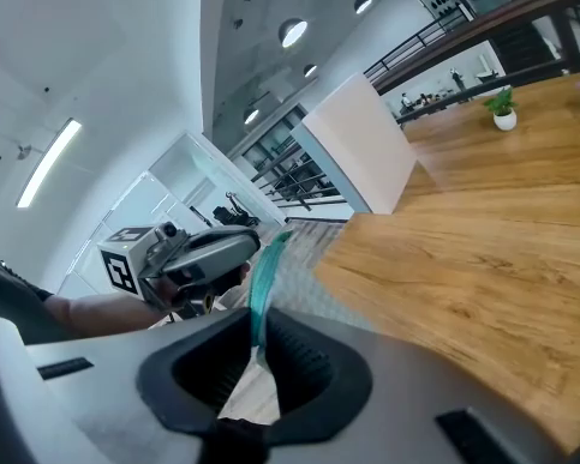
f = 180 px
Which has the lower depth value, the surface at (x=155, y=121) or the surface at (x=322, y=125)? The surface at (x=322, y=125)
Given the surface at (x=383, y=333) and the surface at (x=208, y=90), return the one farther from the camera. The surface at (x=208, y=90)
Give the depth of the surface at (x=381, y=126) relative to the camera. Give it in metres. 0.41 m
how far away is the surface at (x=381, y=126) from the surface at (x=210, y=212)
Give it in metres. 4.51 m
